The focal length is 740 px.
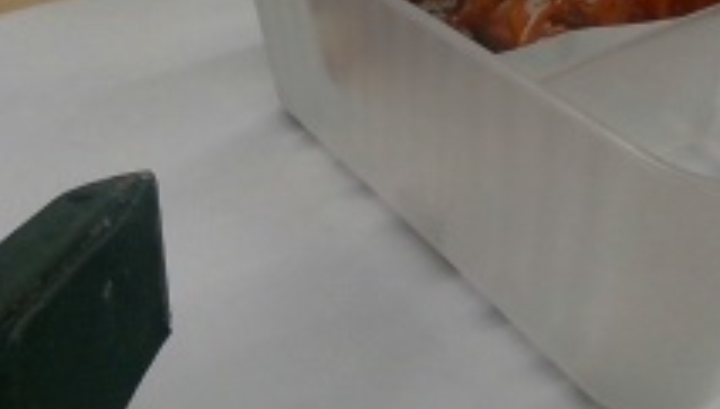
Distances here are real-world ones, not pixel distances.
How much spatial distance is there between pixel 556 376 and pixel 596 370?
0.073ft

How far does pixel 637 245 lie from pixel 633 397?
0.178ft

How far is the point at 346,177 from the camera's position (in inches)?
11.41

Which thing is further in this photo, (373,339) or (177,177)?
(177,177)

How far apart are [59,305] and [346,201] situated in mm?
208

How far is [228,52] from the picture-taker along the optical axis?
14.61 inches

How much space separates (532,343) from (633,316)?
0.056m

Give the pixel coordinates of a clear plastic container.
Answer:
(556,221)

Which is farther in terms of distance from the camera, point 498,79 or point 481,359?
point 481,359

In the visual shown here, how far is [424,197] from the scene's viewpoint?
0.777 feet

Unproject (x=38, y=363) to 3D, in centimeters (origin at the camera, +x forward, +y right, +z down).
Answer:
(6.9, -2.9, 1.4)

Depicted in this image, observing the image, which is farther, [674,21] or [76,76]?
[76,76]

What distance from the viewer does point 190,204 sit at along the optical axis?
0.925 feet

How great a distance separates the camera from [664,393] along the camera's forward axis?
0.599ft

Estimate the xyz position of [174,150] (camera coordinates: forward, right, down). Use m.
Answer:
(0.309, -0.077, -0.023)

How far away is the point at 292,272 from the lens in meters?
0.252

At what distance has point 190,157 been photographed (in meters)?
0.304

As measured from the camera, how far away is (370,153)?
260mm
